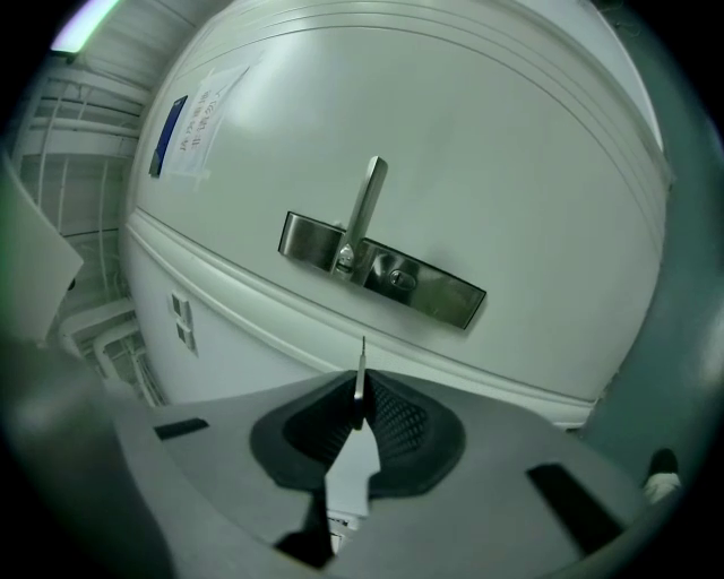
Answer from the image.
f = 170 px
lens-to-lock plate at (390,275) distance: 23.8 centimetres
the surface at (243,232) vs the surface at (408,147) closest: the surface at (408,147)
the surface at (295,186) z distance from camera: 23.8 centimetres
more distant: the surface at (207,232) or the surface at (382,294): the surface at (207,232)
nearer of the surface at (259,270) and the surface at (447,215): the surface at (447,215)
